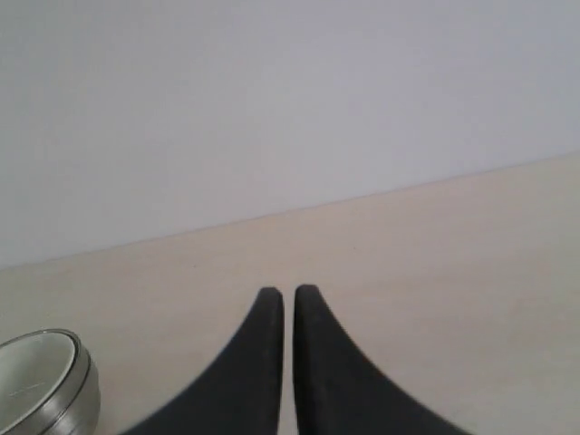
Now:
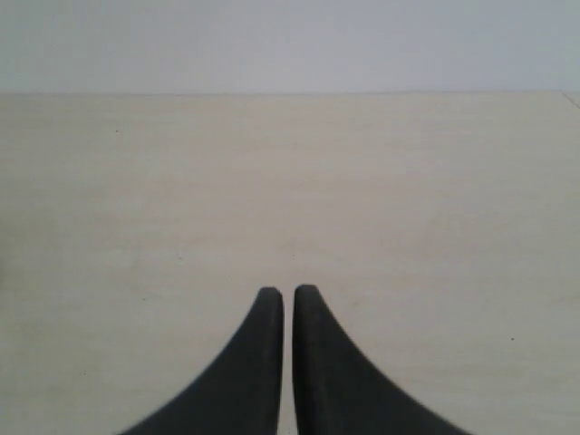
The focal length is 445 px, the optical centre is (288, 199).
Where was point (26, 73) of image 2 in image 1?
[119, 232]
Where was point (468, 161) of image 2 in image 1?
[544, 239]
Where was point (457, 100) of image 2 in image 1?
[516, 177]
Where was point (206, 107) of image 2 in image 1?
[274, 231]
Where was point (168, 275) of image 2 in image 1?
hidden
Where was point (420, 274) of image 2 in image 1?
[522, 373]
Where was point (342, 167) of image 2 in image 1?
[413, 267]
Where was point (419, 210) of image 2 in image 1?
[504, 302]
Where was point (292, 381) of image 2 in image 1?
on the gripper
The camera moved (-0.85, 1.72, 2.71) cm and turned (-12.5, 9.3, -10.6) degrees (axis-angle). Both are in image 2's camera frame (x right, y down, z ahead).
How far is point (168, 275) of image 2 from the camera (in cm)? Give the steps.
In image 1: hidden, so can't triangulate
Estimated depth ≈ 36.4 cm
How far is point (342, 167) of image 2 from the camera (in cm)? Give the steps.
In image 1: (413, 267)
Lens distortion: small
Without the rotation = (413, 267) rotated by (12.5, -9.3, 10.6) degrees = (332, 183)
Shift in y = 183 - 167 = 16 px
Pixels from centre = 183 - 199 = -16 px
Depth = (focal length × move down - pixels from centre × move ahead) / shift = (445 × 1.72 - (-16) × 2.71) / 16 = (765.4 - (-43.36)) / 16 = 808.76 / 16 = 50.5 cm
